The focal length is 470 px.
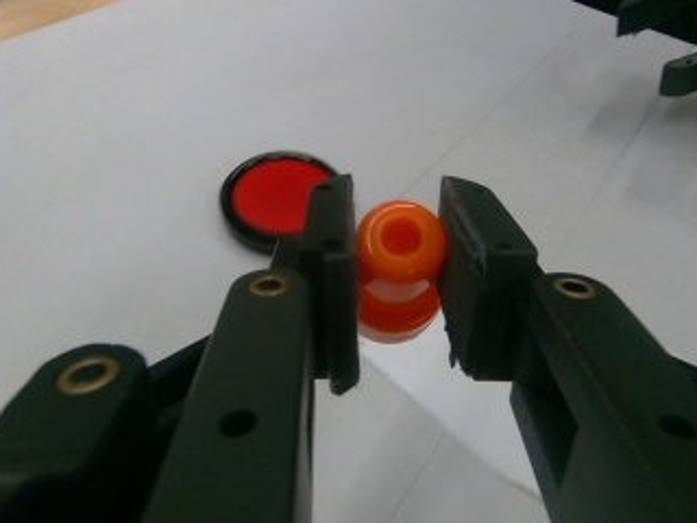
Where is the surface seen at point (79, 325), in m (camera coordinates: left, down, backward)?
(0.117, 0.028, -0.207)

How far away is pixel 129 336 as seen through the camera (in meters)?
0.206

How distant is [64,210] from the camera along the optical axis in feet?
0.810

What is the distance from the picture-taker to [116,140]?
284mm

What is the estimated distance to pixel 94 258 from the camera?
230mm

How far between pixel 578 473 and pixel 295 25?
0.408m

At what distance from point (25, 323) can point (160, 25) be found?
10.69 inches

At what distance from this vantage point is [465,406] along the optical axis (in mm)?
199

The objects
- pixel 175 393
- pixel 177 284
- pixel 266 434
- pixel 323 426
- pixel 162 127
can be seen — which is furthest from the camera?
pixel 162 127

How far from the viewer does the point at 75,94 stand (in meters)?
0.308

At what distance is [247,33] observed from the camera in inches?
14.85

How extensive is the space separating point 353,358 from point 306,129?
245 millimetres

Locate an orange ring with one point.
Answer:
[399, 245]

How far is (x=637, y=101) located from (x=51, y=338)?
421 mm

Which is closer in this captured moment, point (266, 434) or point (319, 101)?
point (266, 434)

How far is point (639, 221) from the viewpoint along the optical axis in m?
0.280

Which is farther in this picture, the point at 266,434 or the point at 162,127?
the point at 162,127

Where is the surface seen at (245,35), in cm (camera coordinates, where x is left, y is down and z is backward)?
(8.2, -17.9, -37.4)
